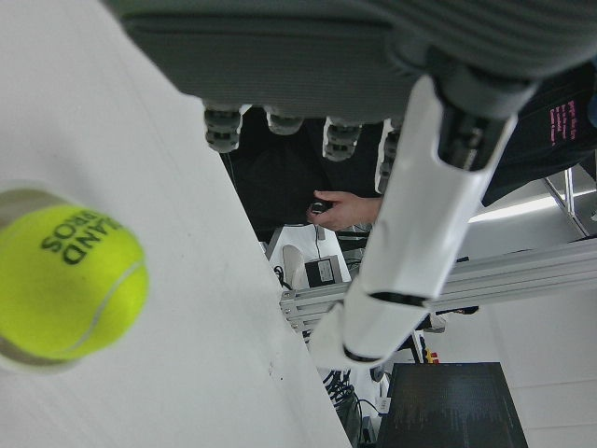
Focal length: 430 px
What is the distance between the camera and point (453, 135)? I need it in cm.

7.6 cm.

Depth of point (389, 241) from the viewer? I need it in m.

0.091 m.

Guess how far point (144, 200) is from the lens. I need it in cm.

43.9 cm.

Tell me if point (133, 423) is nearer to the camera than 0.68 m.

Yes.

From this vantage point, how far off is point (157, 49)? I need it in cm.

8.4 cm.

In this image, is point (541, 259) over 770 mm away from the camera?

No.

